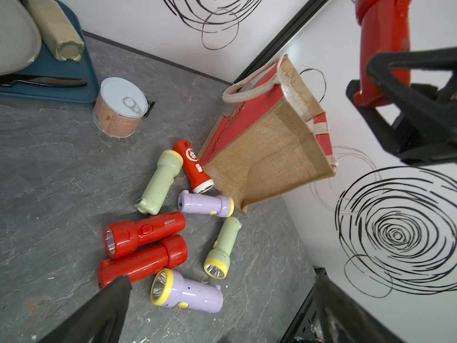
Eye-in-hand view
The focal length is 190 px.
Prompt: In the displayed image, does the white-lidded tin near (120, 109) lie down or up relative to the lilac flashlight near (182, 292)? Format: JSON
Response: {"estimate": "up"}

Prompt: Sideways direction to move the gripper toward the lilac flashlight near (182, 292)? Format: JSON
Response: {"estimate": "left"}

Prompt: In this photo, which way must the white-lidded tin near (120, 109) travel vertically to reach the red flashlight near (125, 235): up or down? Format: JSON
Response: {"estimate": "down"}

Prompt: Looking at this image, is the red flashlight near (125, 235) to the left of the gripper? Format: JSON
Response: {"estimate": true}

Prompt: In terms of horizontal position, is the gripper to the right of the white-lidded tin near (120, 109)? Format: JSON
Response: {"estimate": true}

